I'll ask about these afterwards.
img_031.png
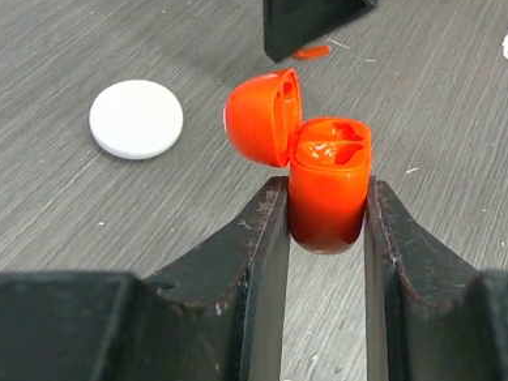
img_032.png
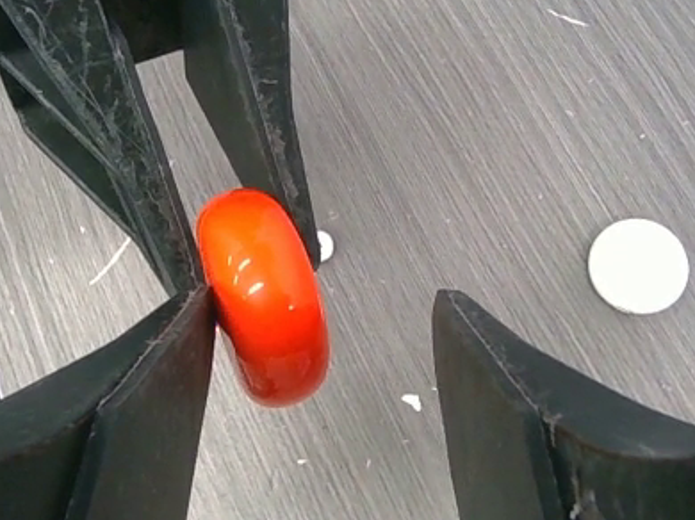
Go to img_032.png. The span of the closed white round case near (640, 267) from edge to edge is 5cm.
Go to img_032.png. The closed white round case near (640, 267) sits 35cm from the camera.
